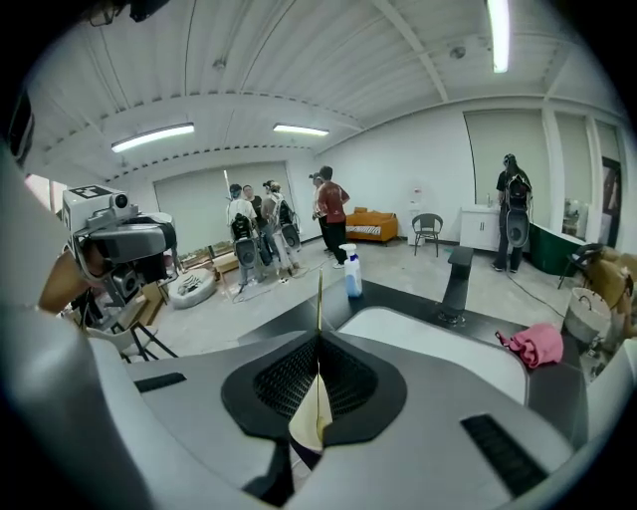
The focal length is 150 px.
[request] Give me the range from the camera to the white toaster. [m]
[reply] no white toaster in this image
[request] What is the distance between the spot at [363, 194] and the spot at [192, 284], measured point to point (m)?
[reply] about 4.02 meters
